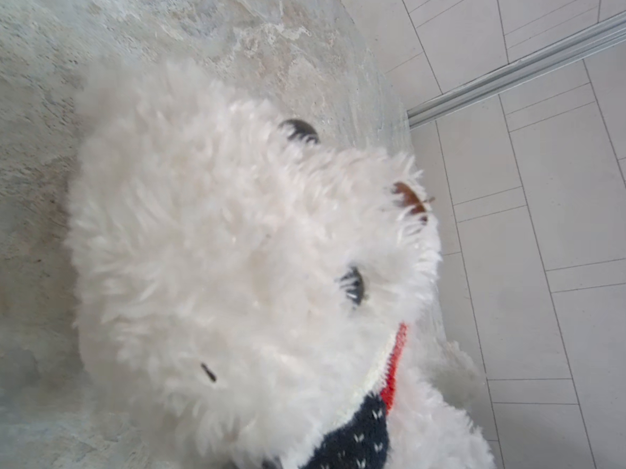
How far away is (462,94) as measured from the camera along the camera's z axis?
2.826ft

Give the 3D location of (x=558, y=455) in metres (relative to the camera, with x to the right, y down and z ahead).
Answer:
(0.401, 0.346, 0.656)

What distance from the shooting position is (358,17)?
65.9 centimetres

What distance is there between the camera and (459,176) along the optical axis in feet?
2.772

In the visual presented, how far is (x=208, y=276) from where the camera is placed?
83mm

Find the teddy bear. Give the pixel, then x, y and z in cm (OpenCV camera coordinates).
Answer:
(226, 276), at (-2.2, 1.0, 8.5)

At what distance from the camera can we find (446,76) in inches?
32.78

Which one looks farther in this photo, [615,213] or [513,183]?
[513,183]

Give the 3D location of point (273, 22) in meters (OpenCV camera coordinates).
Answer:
(-0.043, -0.195, 0.363)

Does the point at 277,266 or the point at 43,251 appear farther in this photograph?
the point at 43,251

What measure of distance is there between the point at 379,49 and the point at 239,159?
72.5 cm

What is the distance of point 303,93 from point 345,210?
12.23 inches

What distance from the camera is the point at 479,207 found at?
812mm

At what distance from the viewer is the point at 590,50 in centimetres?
78.6

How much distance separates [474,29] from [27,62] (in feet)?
2.533

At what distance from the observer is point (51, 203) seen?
0.437 ft

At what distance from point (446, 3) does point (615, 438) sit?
2.325 feet

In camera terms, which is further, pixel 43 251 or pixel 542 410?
pixel 542 410
